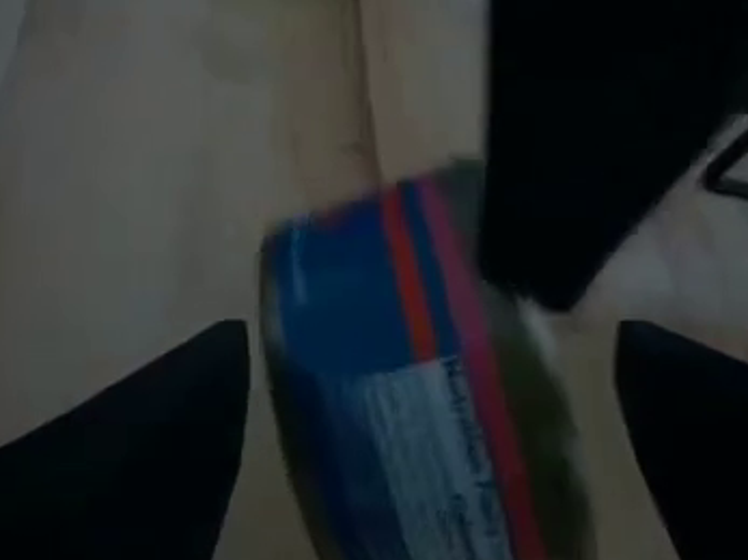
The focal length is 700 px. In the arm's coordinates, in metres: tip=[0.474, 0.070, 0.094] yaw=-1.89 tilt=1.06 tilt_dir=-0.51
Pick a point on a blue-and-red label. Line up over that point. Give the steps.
Blue-and-red label: pixel (406, 410)
Going straight down, the gripper lands at: (435, 349)
Offset right in the picture ≈ -0.004 m
Offset up in the picture ≈ -0.009 m
Picture right, in the arm's axes = (cos(yaw), sin(yaw)) = (cos(-1.89), sin(-1.89)) = (-0.314, -0.949)
Picture up, in the arm's axes = (-sin(yaw), cos(yaw)) = (0.949, -0.314)
Move = offset right · picture right + offset up · picture up = -0.004 · (-0.314, -0.949) + (-0.009) · (0.949, -0.314) = (-0.007, 0.007) m
Goal = tip + move = (0.474, 0.070) + (-0.007, 0.007) = (0.467, 0.077) m
Length of the move = √((-0.007)² + 0.007²) = 0.010 m
Lined up already (within 0.02 m)? 0.010 < 0.02, so yes
